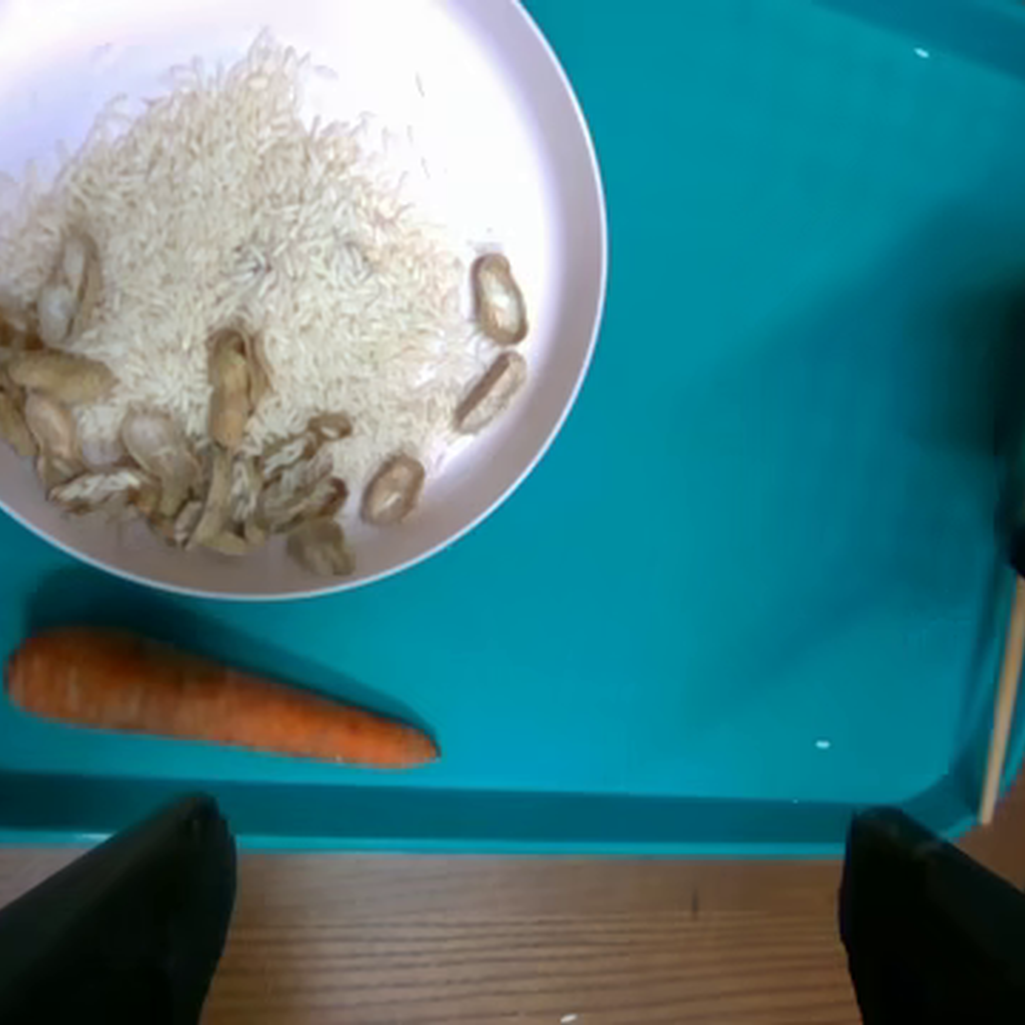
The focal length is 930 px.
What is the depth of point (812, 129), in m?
0.29
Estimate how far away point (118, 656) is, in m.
0.25
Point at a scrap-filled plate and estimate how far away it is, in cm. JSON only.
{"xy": [180, 186], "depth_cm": 23.6}
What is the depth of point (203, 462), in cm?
25.0
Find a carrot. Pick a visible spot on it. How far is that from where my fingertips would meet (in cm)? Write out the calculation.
Where the fingertips would meet: at (531, 843), depth ≈ 9.5 cm
Carrot: at (92, 679), depth ≈ 24.7 cm
Forward = object depth - fingertip depth = 24.7 - 9.5 = 15.2 cm
Right of the fingertips ≈ -11.9 cm
Down from the fingertips ≈ 1.0 cm
Total distance = sqrt(forward^2 + right^2 + down^2) = sqrt(15.2^2 + (-11.9)^2 + 1.0^2) = 19.3 cm
